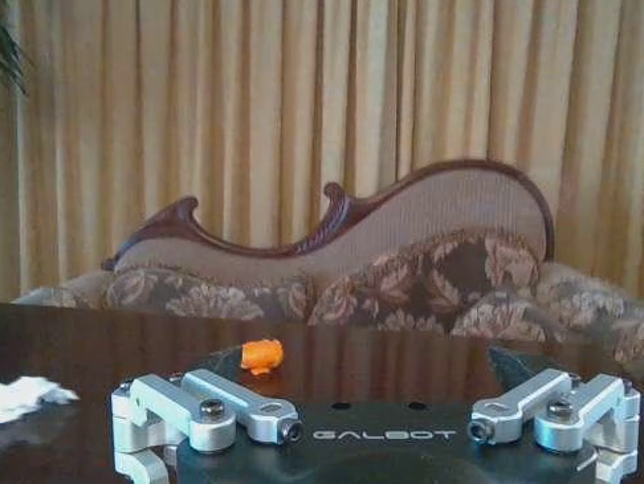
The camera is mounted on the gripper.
Would you say pixel (436, 108) sits under 20 ft away from the camera?
=> yes
Please report the distance between the lens and pixel (110, 287). (in feet) Roughly is fine.
=> Its depth is about 6 ft.
Report the point-to-point distance between pixel (268, 306) and pixel (505, 47). (in feet) Roughly is fine.
=> I get 5 ft.
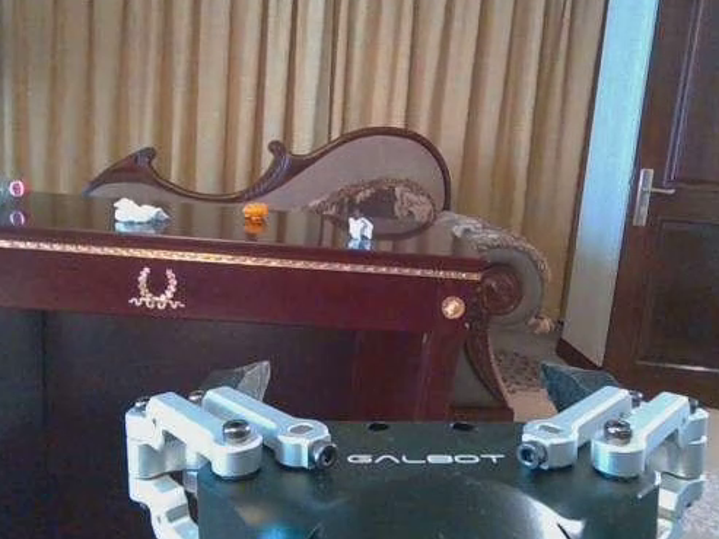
Would you say pixel (474, 402) sits under 13 ft away from the camera?
=> yes
Please report the distance between the lens and pixel (365, 114). (in feet) Roughly is fine.
=> Its depth is about 10 ft.
Report the point-to-point distance between pixel (47, 264) and pixel (645, 226). (in feet) Roughly is fine.
=> I get 7 ft.
